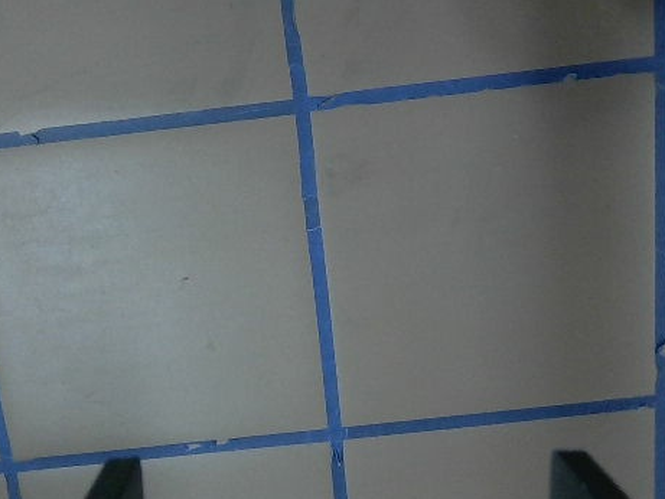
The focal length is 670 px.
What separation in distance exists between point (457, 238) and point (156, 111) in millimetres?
220

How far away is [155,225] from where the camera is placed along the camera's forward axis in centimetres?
45.2

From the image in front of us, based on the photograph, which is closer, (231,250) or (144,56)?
(144,56)

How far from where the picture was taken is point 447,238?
1.522 feet

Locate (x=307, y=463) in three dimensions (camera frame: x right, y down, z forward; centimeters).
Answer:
(-1.8, 15.8, 50.0)

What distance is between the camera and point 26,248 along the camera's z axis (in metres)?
0.452

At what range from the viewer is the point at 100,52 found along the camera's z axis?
423 mm

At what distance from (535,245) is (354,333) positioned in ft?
0.455

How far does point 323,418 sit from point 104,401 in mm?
159

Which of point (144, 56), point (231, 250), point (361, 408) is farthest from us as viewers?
point (361, 408)

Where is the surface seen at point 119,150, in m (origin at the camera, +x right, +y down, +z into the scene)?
(-0.142, -0.066, 0.439)

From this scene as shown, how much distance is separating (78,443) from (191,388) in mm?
95

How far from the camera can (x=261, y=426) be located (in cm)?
49.1

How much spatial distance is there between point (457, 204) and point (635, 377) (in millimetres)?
183

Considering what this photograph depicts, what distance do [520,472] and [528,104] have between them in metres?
0.267

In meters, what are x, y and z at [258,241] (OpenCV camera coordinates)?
(-0.051, -0.005, 0.458)

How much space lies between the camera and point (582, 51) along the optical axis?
438 millimetres

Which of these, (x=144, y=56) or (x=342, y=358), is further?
(x=342, y=358)

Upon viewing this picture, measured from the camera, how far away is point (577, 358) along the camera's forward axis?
48.9 centimetres

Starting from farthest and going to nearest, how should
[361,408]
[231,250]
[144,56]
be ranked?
[361,408] → [231,250] → [144,56]

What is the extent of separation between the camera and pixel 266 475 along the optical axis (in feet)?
1.643

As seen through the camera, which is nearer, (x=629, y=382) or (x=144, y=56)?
(x=144, y=56)

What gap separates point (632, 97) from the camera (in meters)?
0.447
